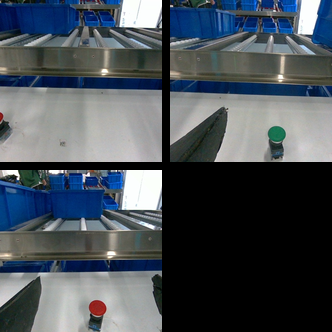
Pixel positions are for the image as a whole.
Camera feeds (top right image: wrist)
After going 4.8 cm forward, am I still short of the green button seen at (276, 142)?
Yes
